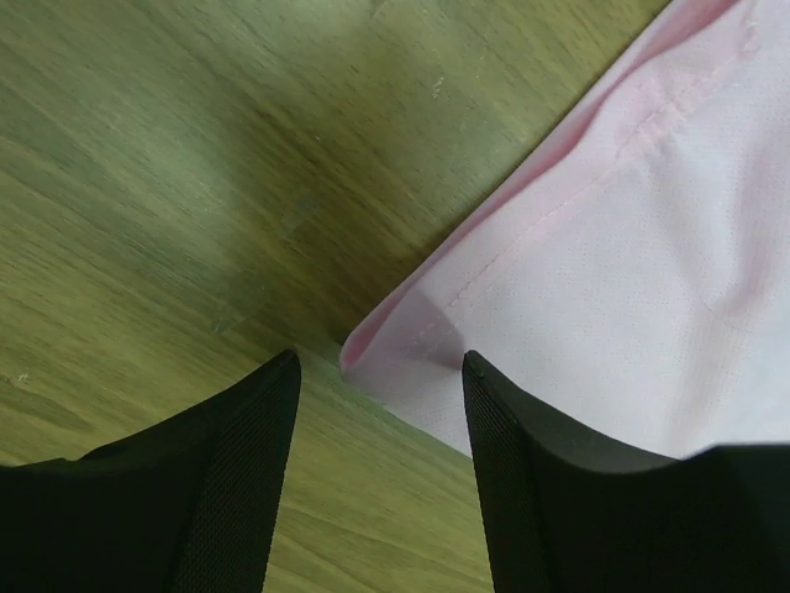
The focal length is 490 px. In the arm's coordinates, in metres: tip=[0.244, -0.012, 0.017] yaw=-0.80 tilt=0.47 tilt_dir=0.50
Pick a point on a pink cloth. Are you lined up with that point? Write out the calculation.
Pink cloth: at (619, 277)
Where the gripper would land: (376, 355)
Offset right in the picture ≈ 0.077 m
Offset up in the picture ≈ 0.023 m
Picture right, in the arm's axes = (cos(yaw), sin(yaw)) = (cos(-0.80), sin(-0.80)) = (0.697, -0.717)
Picture up, in the arm's axes = (-sin(yaw), cos(yaw)) = (0.717, 0.697)
Move = offset right × picture right + offset up × picture up = 0.077 × (0.697, -0.717) + 0.023 × (0.717, 0.697) = (0.070, -0.039) m
Target = tip + move = (0.244, -0.012) + (0.070, -0.039) = (0.314, -0.051) m
Length of the move = √(0.070² + (-0.039)²) = 0.080 m
Lined up (within 0.02 m)? 0.080 ≥ 0.02, so no
